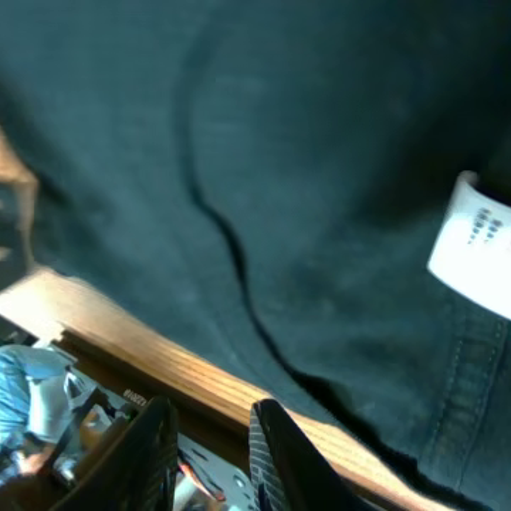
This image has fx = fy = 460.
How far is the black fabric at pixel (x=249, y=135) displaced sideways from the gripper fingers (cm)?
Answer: 1.2 centimetres right
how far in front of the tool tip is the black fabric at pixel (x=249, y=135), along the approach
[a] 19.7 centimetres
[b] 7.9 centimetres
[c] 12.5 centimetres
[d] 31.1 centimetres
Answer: b
